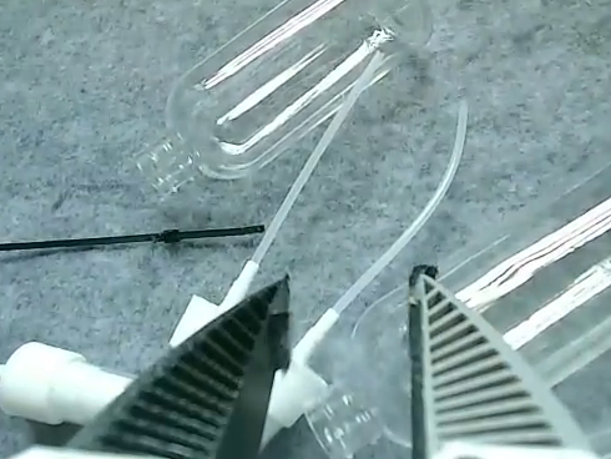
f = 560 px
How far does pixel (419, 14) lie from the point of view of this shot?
about 8.7 in

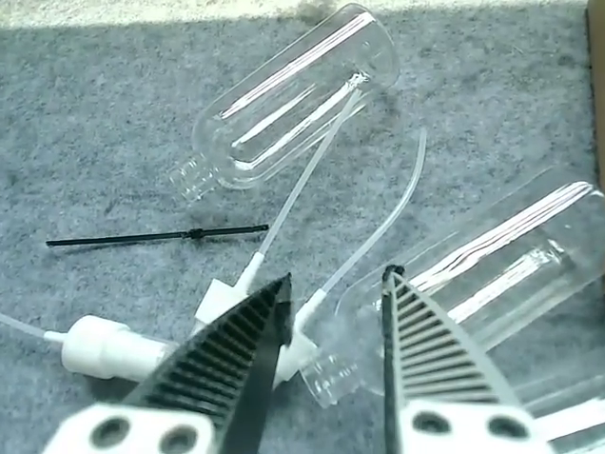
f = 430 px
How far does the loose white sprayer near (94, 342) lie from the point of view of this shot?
about 6.5 in

